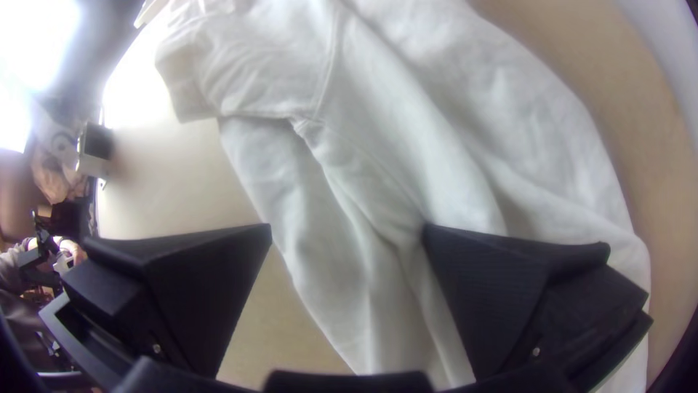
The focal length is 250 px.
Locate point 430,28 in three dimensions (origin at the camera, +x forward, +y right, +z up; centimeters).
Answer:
(12.5, 4.8, 8.2)

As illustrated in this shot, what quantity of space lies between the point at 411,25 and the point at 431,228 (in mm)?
114

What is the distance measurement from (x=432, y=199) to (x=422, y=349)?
0.076 meters

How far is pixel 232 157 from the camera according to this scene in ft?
0.476

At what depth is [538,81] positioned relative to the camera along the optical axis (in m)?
0.103

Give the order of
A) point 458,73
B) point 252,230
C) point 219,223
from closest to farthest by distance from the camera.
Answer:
point 252,230
point 458,73
point 219,223

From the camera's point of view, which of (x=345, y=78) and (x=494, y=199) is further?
(x=345, y=78)

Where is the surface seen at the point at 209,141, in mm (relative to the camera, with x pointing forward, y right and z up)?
(176, -112, 20)

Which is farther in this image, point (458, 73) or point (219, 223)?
point (219, 223)

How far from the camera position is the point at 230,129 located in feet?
0.483

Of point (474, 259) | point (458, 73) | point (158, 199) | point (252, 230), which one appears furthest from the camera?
point (158, 199)

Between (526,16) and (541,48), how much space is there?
0.030 meters

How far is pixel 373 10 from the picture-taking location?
13.7 cm

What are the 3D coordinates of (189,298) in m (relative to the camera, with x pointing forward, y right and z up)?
(0.052, -0.045, -0.037)

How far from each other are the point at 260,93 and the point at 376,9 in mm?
91

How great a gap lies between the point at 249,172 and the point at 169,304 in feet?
0.328

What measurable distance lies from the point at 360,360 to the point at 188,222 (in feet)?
0.534

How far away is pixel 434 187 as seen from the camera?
10.8 cm

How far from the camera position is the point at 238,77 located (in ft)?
0.476

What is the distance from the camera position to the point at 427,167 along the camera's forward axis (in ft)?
0.360

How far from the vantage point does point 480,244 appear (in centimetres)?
6.5

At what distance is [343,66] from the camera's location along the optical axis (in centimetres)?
12.9

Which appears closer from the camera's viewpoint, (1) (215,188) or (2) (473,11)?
(2) (473,11)
